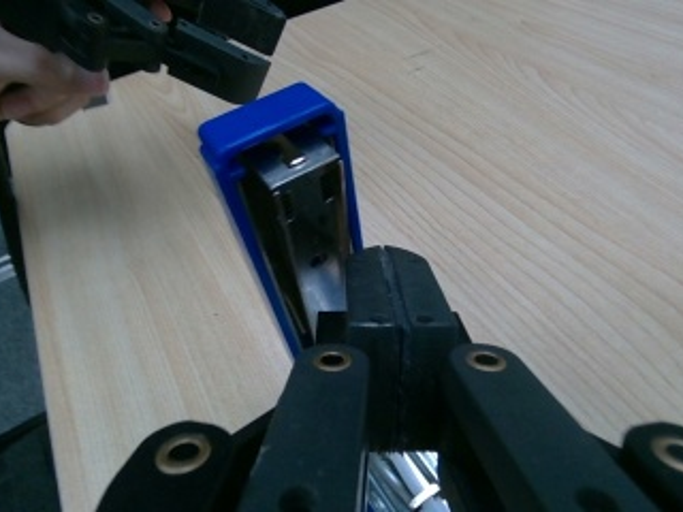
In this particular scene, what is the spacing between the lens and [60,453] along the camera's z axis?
0.609ft

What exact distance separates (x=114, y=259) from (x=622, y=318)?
25.5cm

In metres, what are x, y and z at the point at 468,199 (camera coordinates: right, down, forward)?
(0.070, -0.031, 0.257)

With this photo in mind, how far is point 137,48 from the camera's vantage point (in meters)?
0.182

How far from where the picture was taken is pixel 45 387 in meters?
0.208

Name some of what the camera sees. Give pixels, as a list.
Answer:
- blue stapler (267, 126)

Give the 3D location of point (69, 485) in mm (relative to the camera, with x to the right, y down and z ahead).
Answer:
(-104, 88, 177)

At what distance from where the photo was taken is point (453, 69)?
355mm

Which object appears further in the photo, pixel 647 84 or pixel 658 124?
pixel 647 84

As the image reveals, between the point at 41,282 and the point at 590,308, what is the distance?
277 mm

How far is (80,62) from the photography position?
178 millimetres

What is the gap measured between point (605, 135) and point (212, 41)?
0.762 feet

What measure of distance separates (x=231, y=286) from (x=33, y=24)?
13.4 cm

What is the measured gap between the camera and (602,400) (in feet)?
0.573

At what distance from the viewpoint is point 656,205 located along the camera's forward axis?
23.7cm

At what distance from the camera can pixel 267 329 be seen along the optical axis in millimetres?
214

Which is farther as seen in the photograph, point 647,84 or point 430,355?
point 647,84

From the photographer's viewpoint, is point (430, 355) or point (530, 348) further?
point (530, 348)
